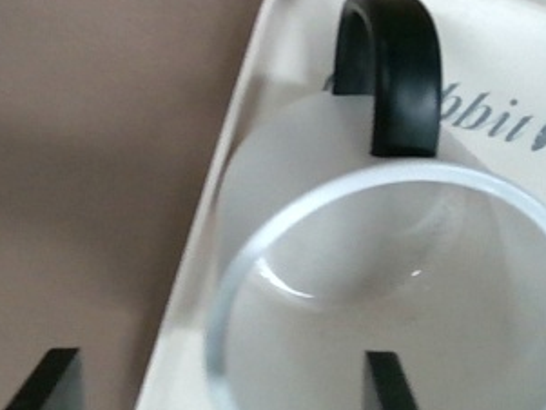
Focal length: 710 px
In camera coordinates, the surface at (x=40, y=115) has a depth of 231 millimetres.
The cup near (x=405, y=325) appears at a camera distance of 241 millimetres.
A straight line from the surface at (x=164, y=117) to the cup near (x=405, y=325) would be 107 millimetres long.
